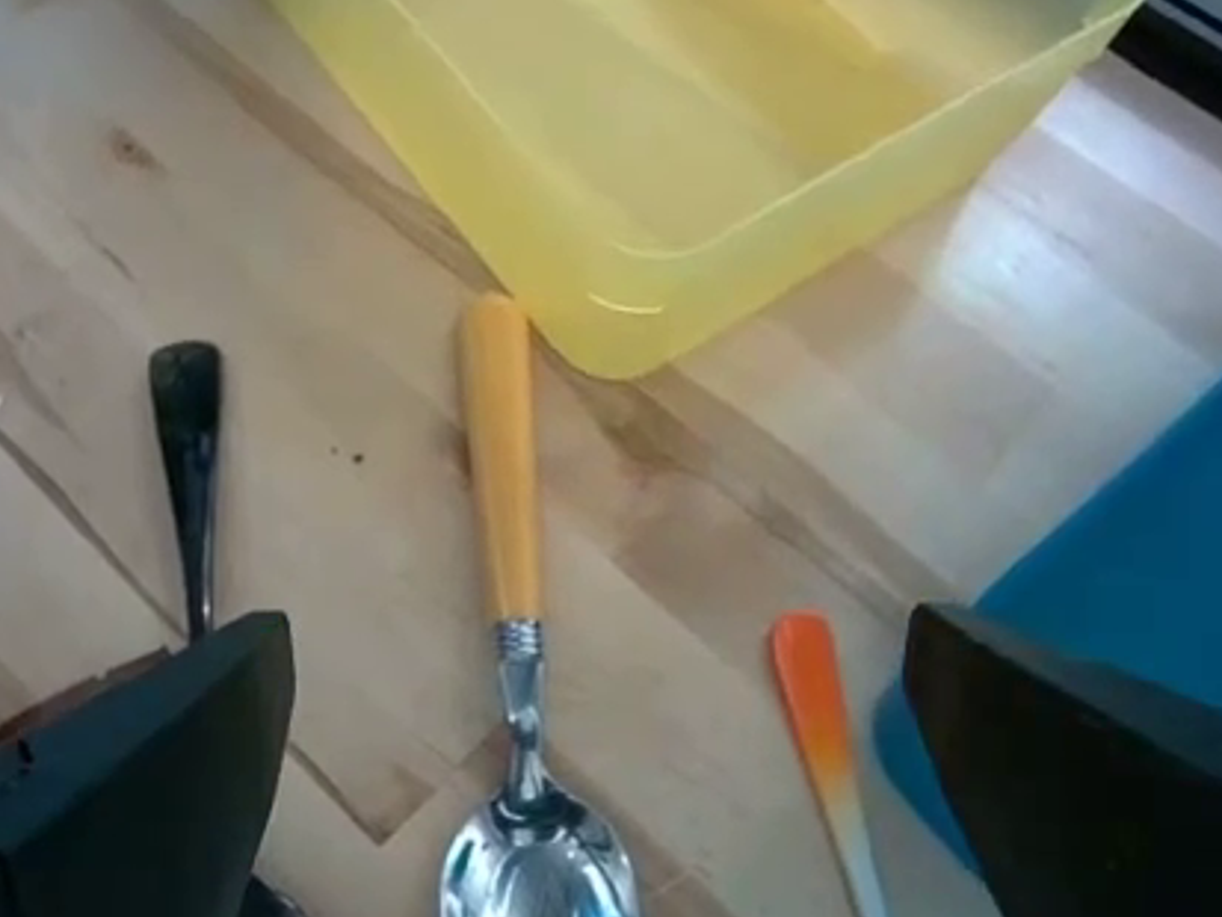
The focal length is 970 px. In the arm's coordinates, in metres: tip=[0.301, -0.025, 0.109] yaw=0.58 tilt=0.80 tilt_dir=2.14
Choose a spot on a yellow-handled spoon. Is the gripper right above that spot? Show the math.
Yellow-handled spoon: pixel (519, 699)
Spot straight below the gripper: (573, 802)
Gap right in the picture ≈ -0.012 m
Gap up in the picture ≈ 0.023 m
Picture right, in the arm's axes = (cos(yaw), sin(yaw)) = (cos(0.58), sin(0.58)) = (0.836, 0.548)
Picture up, in the arm's axes = (-sin(yaw), cos(yaw)) = (-0.548, 0.836)
Move = gap right × picture right + gap up × picture up = -0.012 × (0.836, 0.548) + 0.023 × (-0.548, 0.836) = (-0.023, 0.013) m
Target = tip + move = (0.301, -0.025) + (-0.023, 0.013) = (0.278, -0.012) m
Length of the move = √((-0.023)² + 0.013²) = 0.026 m
Lined up (within 0.02 m)? 0.026 ≥ 0.02, so no
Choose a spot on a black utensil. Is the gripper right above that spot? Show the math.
Black utensil: pixel (184, 462)
Spot straight below the gripper: (573, 802)
Gap right in the picture ≈ -0.096 m
Gap up in the picture ≈ 0.081 m
Picture right, in the arm's axes = (cos(yaw), sin(yaw)) = (cos(0.58), sin(0.58)) = (0.836, 0.548)
Picture up, in the arm's axes = (-sin(yaw), cos(yaw)) = (-0.548, 0.836)
Move = gap right × picture right + gap up × picture up = -0.096 × (0.836, 0.548) + 0.081 × (-0.548, 0.836) = (-0.125, 0.015) m
Target = tip + move = (0.301, -0.025) + (-0.125, 0.015) = (0.176, -0.010) m
Length of the move = √((-0.125)² + 0.015²) = 0.126 m
Lined up (within 0.02 m)? 0.126 ≥ 0.02, so no
